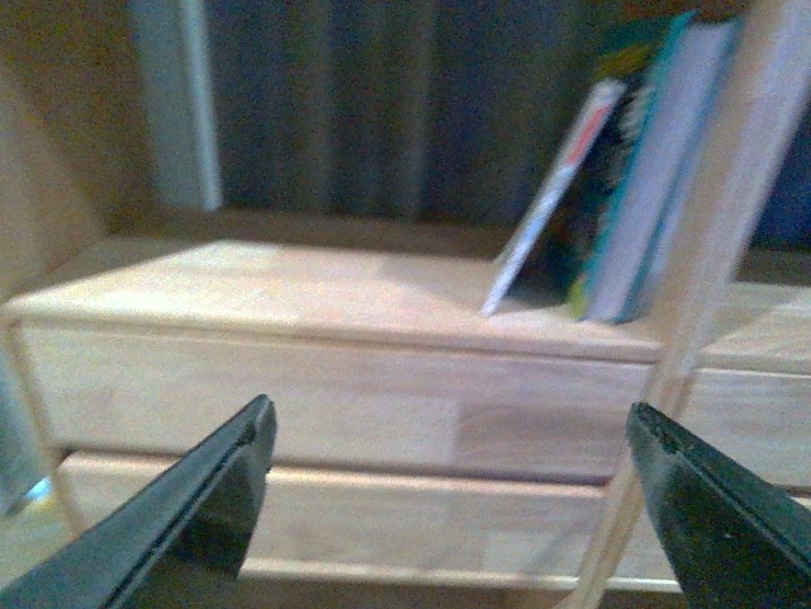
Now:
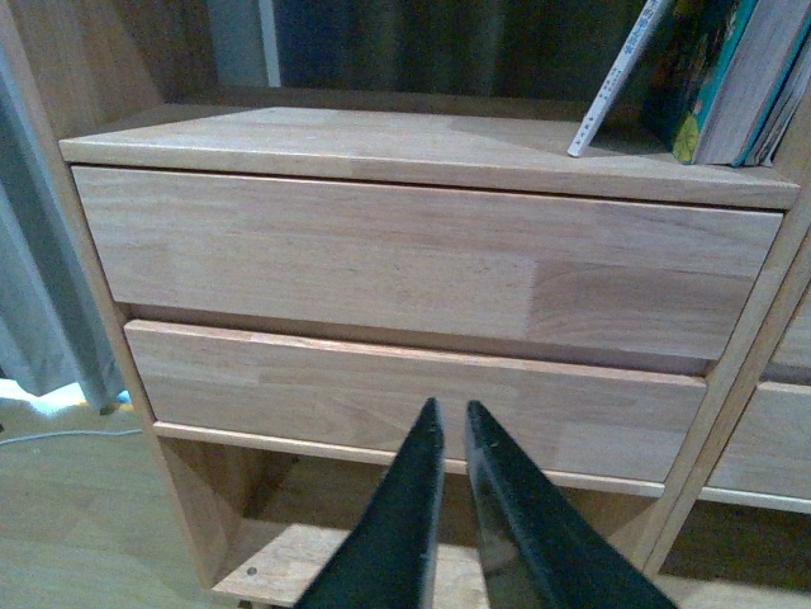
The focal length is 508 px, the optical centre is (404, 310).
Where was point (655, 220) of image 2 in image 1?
[555, 371]
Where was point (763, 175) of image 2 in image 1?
[637, 333]
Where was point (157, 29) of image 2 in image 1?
[101, 170]
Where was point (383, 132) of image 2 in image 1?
[321, 281]
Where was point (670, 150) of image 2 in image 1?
[567, 303]
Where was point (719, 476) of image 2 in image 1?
[621, 568]
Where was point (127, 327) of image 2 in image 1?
[65, 462]
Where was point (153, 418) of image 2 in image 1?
hidden
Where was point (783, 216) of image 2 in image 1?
[653, 367]
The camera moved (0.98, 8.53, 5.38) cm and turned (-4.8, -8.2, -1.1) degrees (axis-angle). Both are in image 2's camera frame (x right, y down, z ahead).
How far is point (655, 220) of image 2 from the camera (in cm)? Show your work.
In image 1: (555, 371)
Lens distortion: small
Corrected for the turn = (555, 371) rotated by (4.8, 8.2, 1.1) degrees = (636, 334)
Disparity in y = 334 - 220 = 114 px
Pixels from centre = 334 - 310 = 24 px
Depth = (focal length * move down - pixels from centre * move ahead) / disparity = (508 * 8.53 - 24 * 5.38) / 114 = (4333.24 - 129.12) / 114 = 4204.12 / 114 = 36.9 cm
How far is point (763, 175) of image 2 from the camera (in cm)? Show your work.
In image 1: (637, 333)
Lens distortion: small
Corrected for the turn = (637, 333) rotated by (4.8, 8.2, 1.1) degrees = (732, 296)
Disparity in y = 296 - 175 = 121 px
Pixels from centre = 296 - 310 = -14 px
Depth = (focal length * move down - pixels from centre * move ahead) / disparity = (508 * 8.53 - (-14) * 5.38) / 121 = (4333.24 - (-75.32)) / 121 = 4408.56 / 121 = 36.4 cm
